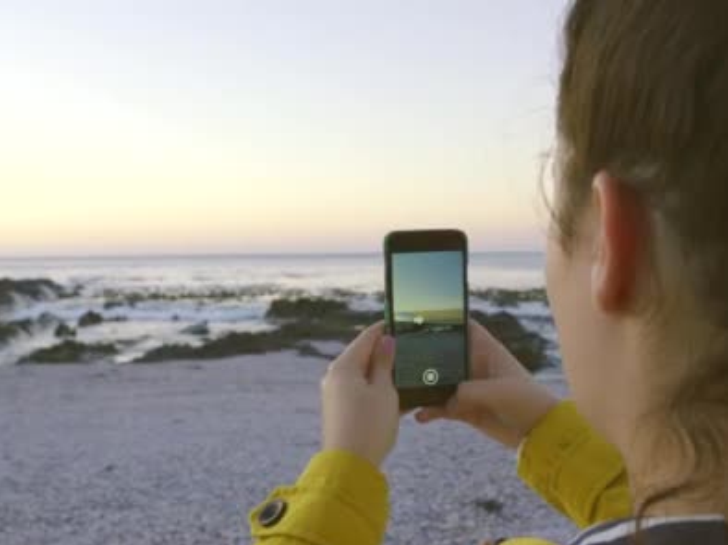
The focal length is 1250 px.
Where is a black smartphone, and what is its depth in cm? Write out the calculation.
Pixel: (427, 313)
Edge pixels: (425, 231), (429, 405)
Size in the image = sqrt((429 - 425)**2 + (405 - 231)**2) = 174 px
Actual size ~ 13.6 cm
Depth = focal length * actual size / size in the image = 1250 * 13.6 / 174 = 97.7 cm
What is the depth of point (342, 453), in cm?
72.9
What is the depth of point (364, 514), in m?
0.710
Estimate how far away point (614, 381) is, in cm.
62.3
